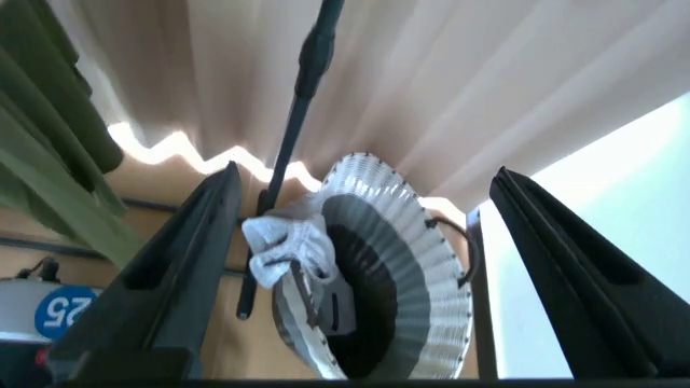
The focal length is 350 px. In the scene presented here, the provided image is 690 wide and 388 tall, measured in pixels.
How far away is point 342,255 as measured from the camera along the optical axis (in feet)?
3.372

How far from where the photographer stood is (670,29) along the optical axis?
2.052 feet

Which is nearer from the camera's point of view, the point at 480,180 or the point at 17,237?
the point at 17,237

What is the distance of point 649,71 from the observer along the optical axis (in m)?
0.687

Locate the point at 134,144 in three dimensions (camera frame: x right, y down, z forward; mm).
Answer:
(-597, -137, 1000)

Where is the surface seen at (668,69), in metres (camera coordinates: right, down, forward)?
(0.640, -0.241, 0.677)

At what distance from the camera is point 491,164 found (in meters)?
1.096

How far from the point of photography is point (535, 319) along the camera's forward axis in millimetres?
981

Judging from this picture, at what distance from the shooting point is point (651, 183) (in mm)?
742

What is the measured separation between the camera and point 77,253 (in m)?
0.861

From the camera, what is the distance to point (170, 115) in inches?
35.49

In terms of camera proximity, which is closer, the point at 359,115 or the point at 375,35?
the point at 375,35

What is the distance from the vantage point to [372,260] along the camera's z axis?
0.998 meters

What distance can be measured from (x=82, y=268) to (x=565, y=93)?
4.045 feet

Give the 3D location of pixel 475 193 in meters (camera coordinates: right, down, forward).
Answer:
(0.470, 0.002, 1.228)

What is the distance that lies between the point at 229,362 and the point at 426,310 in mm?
530

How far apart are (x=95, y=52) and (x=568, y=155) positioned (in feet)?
3.826

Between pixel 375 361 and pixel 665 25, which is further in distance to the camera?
pixel 375 361

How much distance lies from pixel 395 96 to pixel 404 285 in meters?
0.481

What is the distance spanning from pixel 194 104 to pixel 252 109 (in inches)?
5.47

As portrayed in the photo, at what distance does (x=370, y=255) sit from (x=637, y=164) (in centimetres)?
66.9
